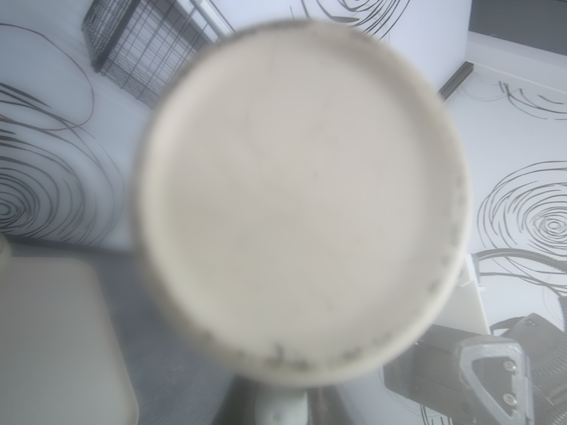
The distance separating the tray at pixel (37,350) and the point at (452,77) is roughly 114.1 cm.
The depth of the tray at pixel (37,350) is 28.1 cm.
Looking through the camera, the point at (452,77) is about 78.6 cm away.
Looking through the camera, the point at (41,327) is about 30.0 cm away.
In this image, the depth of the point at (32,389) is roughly 25.6 cm.
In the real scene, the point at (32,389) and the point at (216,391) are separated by 24.3 cm, point to point.
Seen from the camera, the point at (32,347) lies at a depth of 28.0 cm.
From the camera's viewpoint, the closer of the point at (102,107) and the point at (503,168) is the point at (102,107).
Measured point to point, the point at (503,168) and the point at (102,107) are 94.2 cm apart.
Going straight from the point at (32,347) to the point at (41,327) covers 2.6 cm.
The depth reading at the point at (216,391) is 40.4 cm.
